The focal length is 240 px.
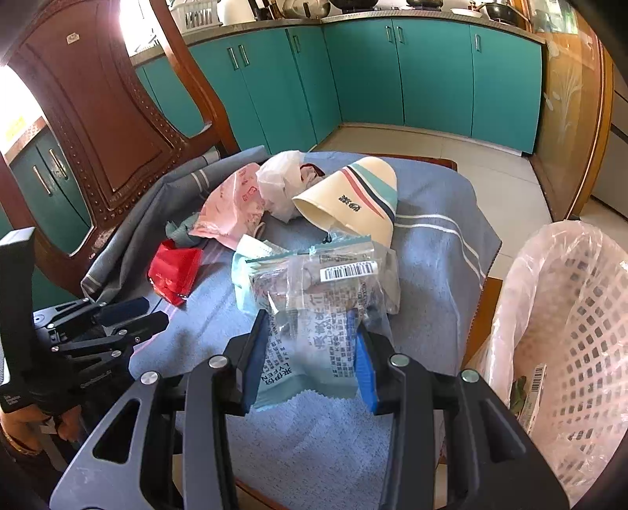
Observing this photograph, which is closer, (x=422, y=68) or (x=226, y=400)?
(x=226, y=400)

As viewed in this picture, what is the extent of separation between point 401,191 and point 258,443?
27.1 cm

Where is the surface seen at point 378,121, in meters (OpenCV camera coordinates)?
(0.430, -0.855, 1.330)

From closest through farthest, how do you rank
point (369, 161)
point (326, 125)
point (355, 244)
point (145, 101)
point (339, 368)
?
point (339, 368), point (355, 244), point (369, 161), point (145, 101), point (326, 125)

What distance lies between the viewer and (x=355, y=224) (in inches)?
7.70

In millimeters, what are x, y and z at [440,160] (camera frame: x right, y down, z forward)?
(189, -138, 295)

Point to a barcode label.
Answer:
(349, 270)

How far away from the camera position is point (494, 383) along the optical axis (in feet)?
0.260

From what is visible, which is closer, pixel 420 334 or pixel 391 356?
pixel 391 356

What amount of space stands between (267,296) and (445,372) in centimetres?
12.6

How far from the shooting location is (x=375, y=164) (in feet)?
0.711

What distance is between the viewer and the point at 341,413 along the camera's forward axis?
0.129 meters

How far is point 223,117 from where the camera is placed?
38.8 centimetres

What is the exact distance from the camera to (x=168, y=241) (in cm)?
26.6

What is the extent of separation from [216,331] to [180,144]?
0.317 metres

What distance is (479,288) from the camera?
0.203m

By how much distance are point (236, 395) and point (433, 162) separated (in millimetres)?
348

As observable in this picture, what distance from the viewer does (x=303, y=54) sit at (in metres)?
0.926

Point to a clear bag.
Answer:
(569, 314)
